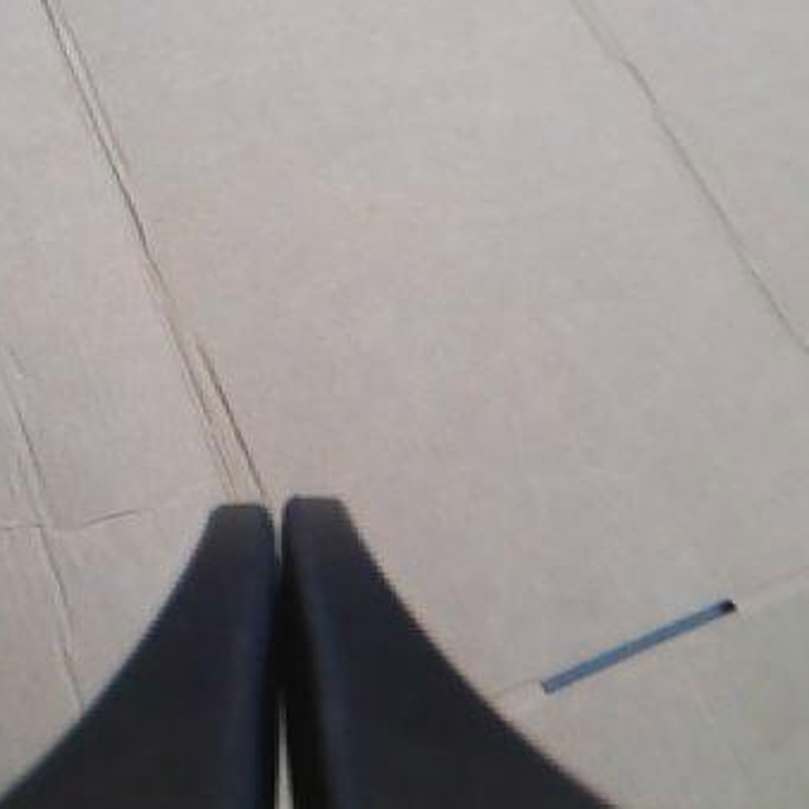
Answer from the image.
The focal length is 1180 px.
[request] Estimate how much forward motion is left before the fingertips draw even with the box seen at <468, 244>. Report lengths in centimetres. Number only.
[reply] 25.4
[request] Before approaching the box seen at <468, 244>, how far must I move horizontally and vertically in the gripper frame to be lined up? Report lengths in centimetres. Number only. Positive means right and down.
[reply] [+6.6, +5.2]
